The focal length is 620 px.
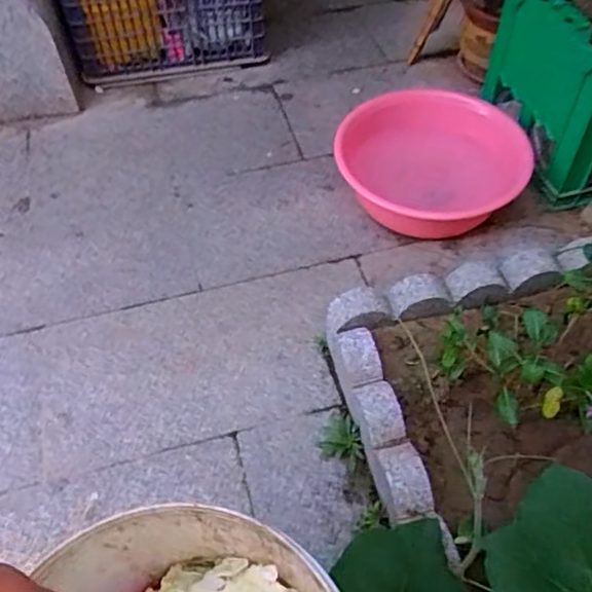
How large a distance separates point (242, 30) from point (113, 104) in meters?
0.37

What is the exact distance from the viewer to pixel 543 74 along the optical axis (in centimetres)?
129.3

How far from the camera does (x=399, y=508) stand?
0.80 meters

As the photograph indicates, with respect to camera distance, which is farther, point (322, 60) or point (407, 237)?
point (322, 60)

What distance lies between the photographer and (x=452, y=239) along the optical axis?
1.26 meters

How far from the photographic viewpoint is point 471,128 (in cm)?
129.8

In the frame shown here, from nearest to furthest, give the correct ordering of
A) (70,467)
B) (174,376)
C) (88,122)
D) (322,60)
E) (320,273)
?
1. (70,467)
2. (174,376)
3. (320,273)
4. (88,122)
5. (322,60)

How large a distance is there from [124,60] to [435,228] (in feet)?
2.92

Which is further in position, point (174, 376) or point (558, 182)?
point (558, 182)

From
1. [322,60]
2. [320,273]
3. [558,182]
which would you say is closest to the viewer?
[320,273]

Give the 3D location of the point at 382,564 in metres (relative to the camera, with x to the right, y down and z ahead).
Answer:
(0.102, 0.316, 0.726)

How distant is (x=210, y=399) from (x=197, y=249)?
1.114 ft

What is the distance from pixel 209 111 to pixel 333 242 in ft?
1.79

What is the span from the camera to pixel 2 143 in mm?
1493

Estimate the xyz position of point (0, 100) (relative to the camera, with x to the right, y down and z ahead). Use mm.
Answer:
(-695, -460, 1455)

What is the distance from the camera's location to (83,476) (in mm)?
948

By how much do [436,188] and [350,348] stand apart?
1.652 feet

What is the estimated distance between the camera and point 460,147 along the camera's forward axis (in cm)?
129.4

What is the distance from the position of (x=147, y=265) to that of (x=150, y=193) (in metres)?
0.22

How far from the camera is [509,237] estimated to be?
4.194 ft

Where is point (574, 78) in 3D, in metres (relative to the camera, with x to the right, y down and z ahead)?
(0.540, -0.422, 1.202)

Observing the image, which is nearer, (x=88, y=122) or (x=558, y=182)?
(x=558, y=182)

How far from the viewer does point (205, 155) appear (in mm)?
1442
